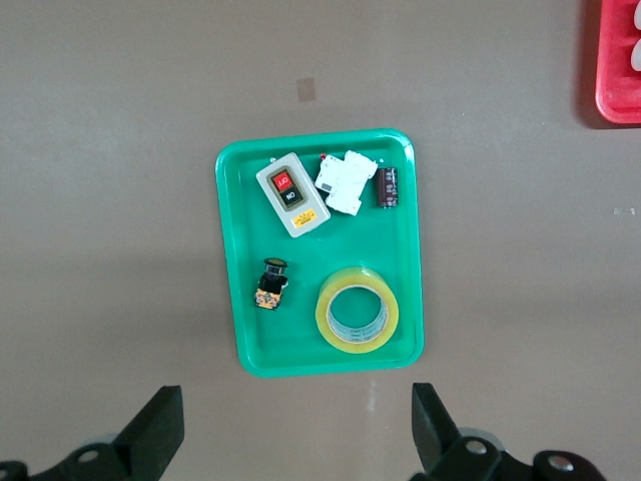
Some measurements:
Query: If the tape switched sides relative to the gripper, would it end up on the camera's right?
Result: no
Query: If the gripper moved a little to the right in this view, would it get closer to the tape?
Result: yes
